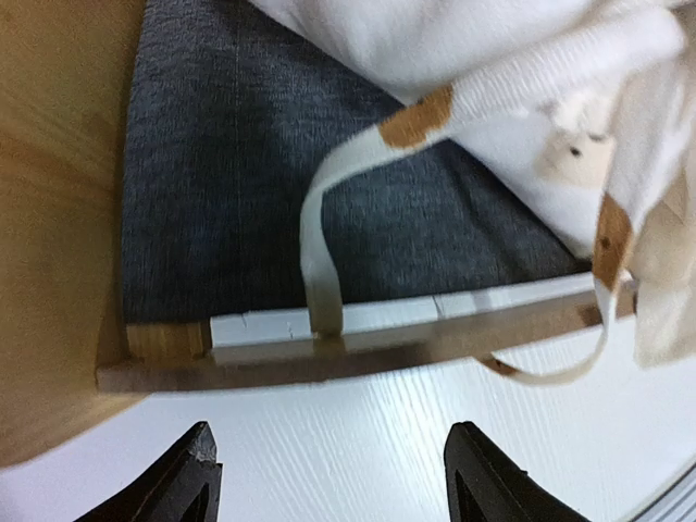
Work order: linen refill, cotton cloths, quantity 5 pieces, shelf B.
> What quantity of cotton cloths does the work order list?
The work order lists 5 pieces.
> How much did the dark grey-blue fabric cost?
The photo doesn't show what the dark fabric cost.
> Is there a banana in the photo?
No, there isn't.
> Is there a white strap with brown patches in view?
Yes, there is.
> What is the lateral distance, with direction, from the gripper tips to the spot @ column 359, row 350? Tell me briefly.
Should be 0.7 cm right.
